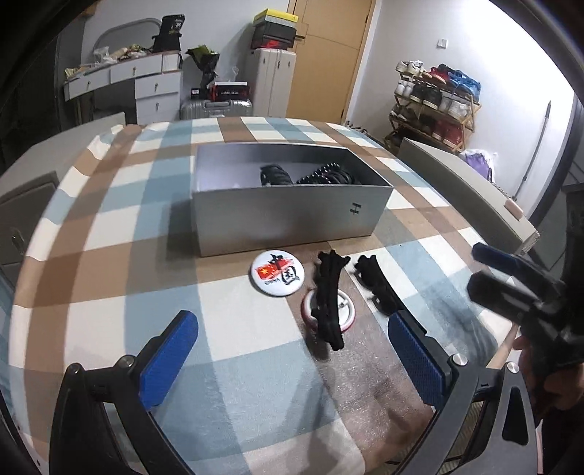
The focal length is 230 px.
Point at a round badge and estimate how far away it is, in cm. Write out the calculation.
Position in the image: (276, 273)
Opposite edges: (250, 273), (304, 273)
Apparent span = 304 − 250 = 54 px
Real span ≈ 4.3 cm
Distance from the camera = focal length × real span ÷ apparent span = 230 × 4.3 ÷ 54 = 18.3 cm
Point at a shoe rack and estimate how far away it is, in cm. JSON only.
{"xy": [467, 126], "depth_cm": 98.8}
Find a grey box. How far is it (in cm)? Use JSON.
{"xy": [238, 215], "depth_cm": 16.4}
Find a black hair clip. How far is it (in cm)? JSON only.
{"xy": [333, 262], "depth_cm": 18.6}
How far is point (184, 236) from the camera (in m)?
0.194
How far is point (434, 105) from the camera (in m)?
1.048
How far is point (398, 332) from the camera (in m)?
0.093
